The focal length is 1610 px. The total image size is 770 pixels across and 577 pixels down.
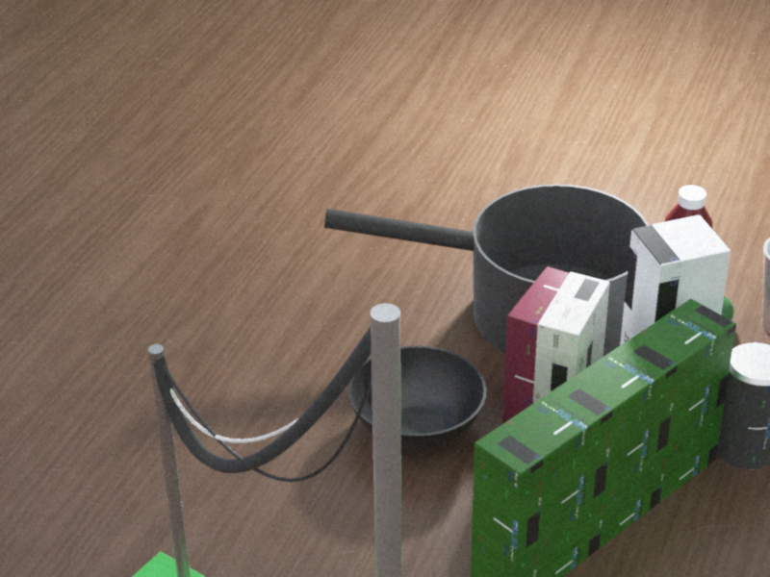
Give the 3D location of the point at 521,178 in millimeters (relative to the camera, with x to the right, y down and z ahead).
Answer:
(178, -144, 2107)

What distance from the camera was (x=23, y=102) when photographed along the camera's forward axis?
2.276 m

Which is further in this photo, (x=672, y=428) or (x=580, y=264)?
(x=580, y=264)

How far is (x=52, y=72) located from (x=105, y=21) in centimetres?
16.6

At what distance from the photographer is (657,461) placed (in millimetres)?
1580

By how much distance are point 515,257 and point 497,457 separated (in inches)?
21.55

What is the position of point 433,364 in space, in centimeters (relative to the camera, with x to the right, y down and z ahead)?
(5.3, 8.3, 174.9)

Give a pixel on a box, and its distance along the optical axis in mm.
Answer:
(601, 448), 1485 mm

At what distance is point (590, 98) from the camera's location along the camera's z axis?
226.9cm

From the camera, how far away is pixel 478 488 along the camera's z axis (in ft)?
4.790

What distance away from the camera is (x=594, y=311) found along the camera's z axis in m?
1.597

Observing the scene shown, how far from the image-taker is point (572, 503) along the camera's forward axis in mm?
1493

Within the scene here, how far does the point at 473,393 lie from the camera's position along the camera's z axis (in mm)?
1715

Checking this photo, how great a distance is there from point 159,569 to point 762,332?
749mm

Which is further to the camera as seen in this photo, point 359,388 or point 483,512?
point 359,388

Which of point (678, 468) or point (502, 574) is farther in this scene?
point (678, 468)

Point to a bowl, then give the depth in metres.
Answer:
[428, 396], 1.748 metres

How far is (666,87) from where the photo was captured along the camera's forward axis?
2.292 metres

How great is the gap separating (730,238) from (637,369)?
0.538 meters
